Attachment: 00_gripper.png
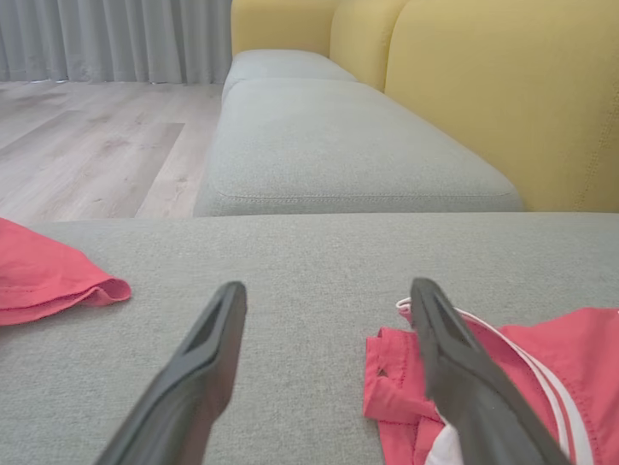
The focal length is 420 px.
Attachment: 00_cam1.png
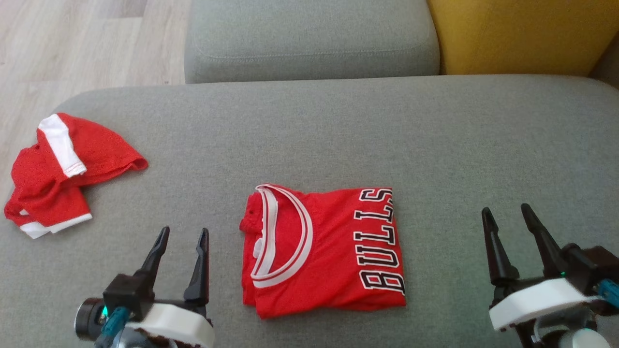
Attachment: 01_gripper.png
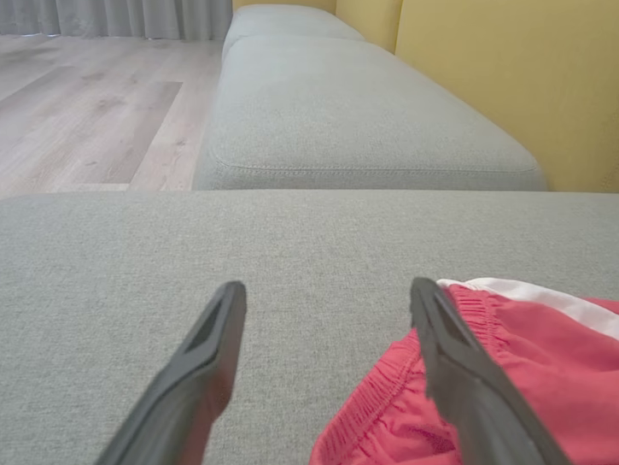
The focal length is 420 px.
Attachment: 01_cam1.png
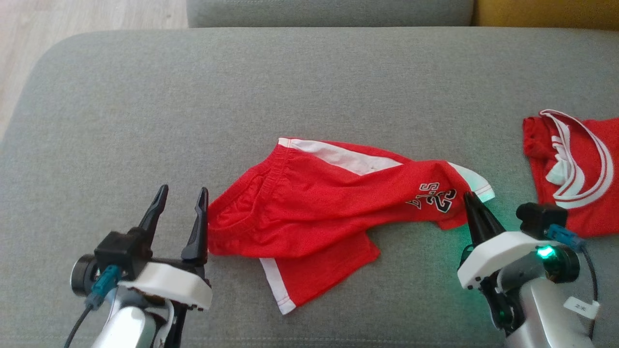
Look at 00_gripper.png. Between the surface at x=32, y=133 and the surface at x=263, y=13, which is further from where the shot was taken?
The surface at x=263, y=13 sits farther back.
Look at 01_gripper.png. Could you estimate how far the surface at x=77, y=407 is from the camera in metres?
About 0.211 m.
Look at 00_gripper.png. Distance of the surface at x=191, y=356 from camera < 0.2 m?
Yes
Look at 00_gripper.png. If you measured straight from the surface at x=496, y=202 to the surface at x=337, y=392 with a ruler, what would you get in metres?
About 0.558 m apart.
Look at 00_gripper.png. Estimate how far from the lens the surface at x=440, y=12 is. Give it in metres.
Depth: 1.178 m.
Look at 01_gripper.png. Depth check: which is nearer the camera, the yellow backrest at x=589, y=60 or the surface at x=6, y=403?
the surface at x=6, y=403
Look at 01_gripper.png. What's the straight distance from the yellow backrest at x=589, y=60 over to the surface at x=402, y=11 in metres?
Estimated: 0.978 m.
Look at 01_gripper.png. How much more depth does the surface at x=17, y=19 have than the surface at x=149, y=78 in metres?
It's 0.945 m farther away.
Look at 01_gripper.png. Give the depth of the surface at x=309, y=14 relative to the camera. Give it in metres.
It's 2.210 m away.
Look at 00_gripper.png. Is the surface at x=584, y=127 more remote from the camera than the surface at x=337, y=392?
Yes
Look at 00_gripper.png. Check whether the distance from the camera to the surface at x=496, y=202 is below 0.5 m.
No
